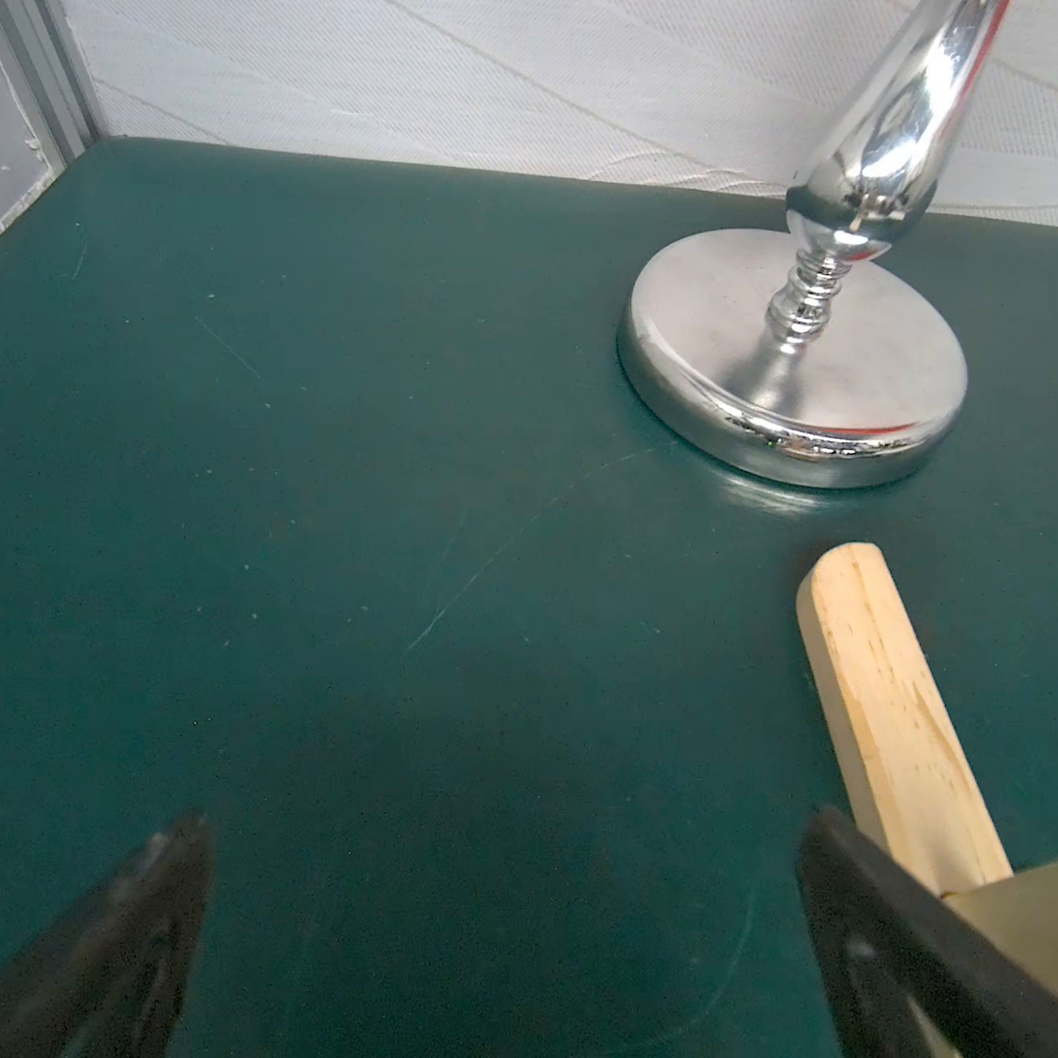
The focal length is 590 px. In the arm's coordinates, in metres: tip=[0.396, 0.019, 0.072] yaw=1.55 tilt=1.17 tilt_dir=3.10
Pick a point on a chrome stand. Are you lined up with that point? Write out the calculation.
Chrome stand: pixel (791, 358)
Where the gripper would land if lowered straight down: (491, 915)
Offset right in the image ≈ 0.120 m
Offset up in the image ≈ 0.181 m
Image right, in the arm's axes = (cos(yaw), sin(yaw)) = (cos(1.55), sin(1.55)) = (0.021, 1.000)
Image up, in the arm's axes = (-sin(yaw), cos(yaw)) = (-1.000, 0.021)
Move = offset right × image right + offset up × image up = 0.120 × (0.021, 1.000) + 0.181 × (-1.000, 0.021) = (-0.178, 0.124) m
New position = tip + move = (0.396, 0.019) + (-0.178, 0.124) = (0.218, 0.143) m
Length of the move = √((-0.178)² + 0.124²) = 0.217 m
Lined up (within 0.02 m)? 0.217 ≥ 0.02, so no
